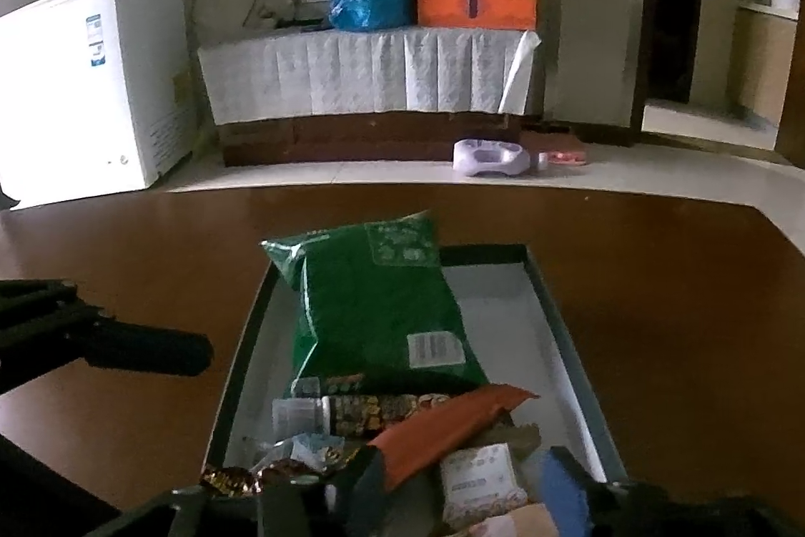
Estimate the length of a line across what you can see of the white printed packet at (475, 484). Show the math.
Actual span ~ 3.1 cm
Endpoints: (443, 496), (515, 470)
Span in the image = sqrt((515 - 443)**2 + (496 - 470)**2) = 77 px
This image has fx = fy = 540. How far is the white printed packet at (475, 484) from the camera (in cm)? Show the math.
Distance from the camera = focal length * actual span / span in the image = 540 * 3.1 / 77 = 21.7 cm
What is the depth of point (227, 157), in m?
2.130
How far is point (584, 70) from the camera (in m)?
2.300
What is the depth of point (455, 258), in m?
0.408
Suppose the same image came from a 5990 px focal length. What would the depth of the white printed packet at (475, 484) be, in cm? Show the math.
Distance from the camera = focal length * actual span / span in the image = 5990 * 3.1 / 77 = 241.2 cm
